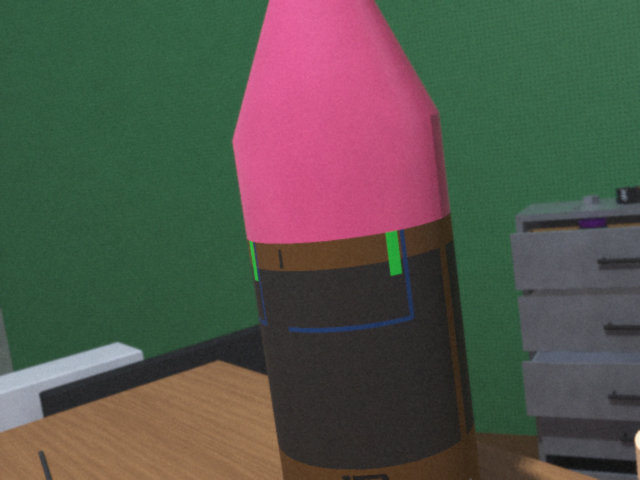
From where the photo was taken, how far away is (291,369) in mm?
280

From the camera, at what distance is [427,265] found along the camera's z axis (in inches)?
10.72

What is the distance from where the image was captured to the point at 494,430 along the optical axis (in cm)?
269.3

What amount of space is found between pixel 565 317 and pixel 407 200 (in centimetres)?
173.7

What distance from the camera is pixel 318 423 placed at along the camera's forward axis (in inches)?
10.91

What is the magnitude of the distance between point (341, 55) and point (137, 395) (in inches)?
16.72

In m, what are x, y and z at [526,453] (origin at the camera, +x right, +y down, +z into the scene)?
(0.647, 0.669, 2.511)

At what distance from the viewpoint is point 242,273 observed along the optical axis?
3.029 m

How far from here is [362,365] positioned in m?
0.268

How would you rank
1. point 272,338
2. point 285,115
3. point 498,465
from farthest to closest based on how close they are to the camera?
point 498,465 → point 272,338 → point 285,115

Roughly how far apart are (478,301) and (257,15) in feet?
4.067

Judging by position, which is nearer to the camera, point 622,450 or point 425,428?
point 425,428

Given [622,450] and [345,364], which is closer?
[345,364]

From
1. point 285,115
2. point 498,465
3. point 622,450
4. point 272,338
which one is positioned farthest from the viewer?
point 622,450

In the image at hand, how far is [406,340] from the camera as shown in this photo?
10.62 inches

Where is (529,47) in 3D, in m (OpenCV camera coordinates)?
(0.628, -0.577, 2.403)

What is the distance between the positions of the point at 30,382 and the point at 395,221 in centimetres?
142.1

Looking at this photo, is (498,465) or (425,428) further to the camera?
(498,465)

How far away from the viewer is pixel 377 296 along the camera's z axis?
265mm

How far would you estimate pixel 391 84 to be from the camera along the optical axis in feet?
0.873

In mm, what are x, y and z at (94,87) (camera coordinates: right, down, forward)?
(-893, -604, 3176)

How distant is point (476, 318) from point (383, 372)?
7.992 feet

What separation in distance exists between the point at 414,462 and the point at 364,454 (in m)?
0.018
